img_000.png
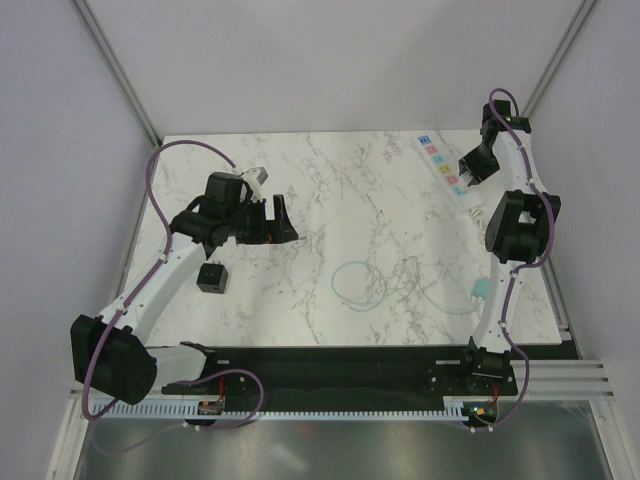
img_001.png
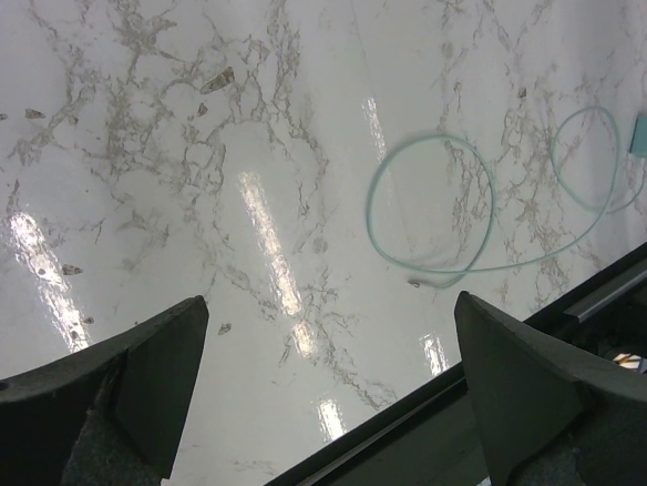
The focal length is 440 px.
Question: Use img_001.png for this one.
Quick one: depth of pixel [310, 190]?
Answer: around 32.3 cm

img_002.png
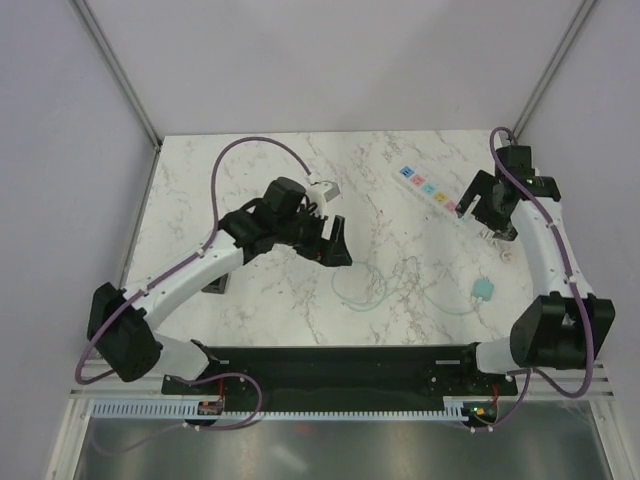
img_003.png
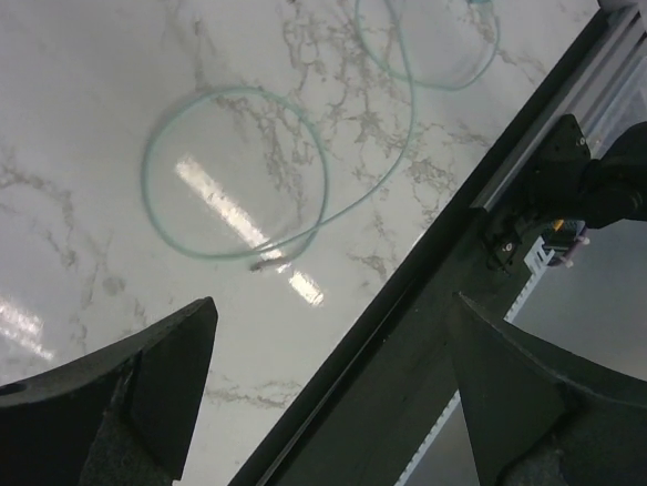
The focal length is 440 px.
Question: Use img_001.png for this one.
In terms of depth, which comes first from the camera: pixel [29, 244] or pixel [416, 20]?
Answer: pixel [29, 244]

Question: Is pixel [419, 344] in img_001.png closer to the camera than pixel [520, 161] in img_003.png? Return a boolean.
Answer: true

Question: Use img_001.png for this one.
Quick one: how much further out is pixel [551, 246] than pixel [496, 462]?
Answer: around 34.5 cm

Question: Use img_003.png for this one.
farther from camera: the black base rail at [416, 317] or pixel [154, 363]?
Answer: the black base rail at [416, 317]

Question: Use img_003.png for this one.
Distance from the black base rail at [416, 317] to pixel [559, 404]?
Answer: around 34.6 cm

